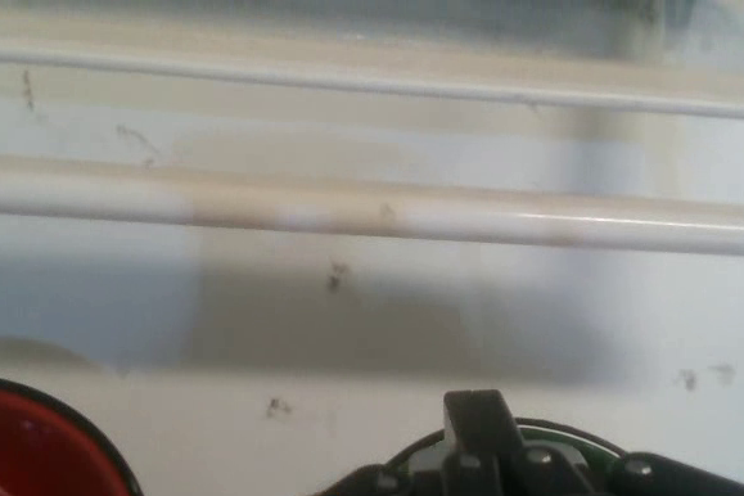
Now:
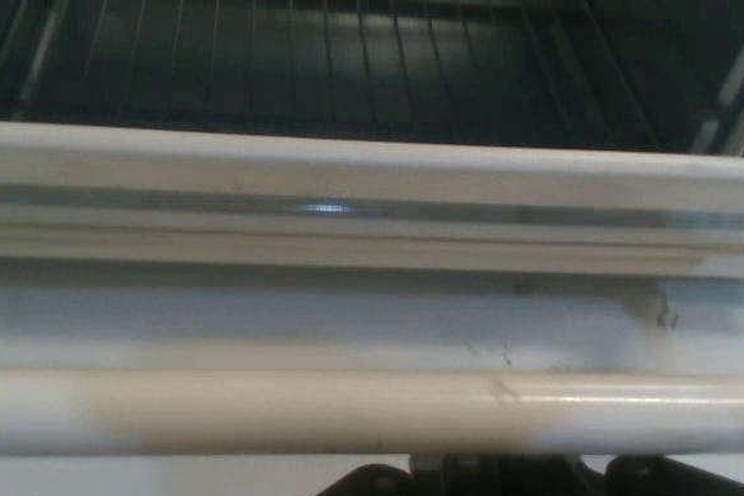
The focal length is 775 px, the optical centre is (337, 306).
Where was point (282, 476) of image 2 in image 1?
[296, 117]
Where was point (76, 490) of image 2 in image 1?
[131, 113]
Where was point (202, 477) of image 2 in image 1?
[231, 112]
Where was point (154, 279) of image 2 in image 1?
out of view
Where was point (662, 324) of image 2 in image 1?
[643, 20]
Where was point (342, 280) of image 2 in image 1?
out of view
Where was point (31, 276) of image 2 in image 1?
out of view
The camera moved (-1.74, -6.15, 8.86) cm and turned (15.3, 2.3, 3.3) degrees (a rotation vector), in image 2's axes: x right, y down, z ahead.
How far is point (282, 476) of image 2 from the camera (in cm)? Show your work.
In image 1: (296, 117)
Lens distortion: small
Corrected for the turn = (296, 117) rotated by (-15.3, -2.3, -3.3) degrees = (261, 331)
Shift in y = 331 - 476 = -145 px
Pixels from centre = 331 - 306 = 25 px
Depth = (focal length * move down - pixels from centre * move ahead) / shift = (775 * (-6.15) - 25 * 8.86) / (-145) = (-4766.25 - 221.5) / (-145) = -4987.75 / (-145) = 34.4 cm
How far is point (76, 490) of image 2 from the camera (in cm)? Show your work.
In image 1: (131, 113)
Lens distortion: small
Corrected for the turn = (131, 113) rotated by (-15.3, -2.3, -3.3) degrees = (99, 336)
Shift in y = 336 - 490 = -154 px
Pixels from centre = 336 - 306 = 30 px
Depth = (focal length * move down - pixels from centre * move ahead) / shift = (775 * (-6.15) - 30 * 8.86) / (-154) = (-4766.25 - 265.8) / (-154) = -5032.05 / (-154) = 32.7 cm
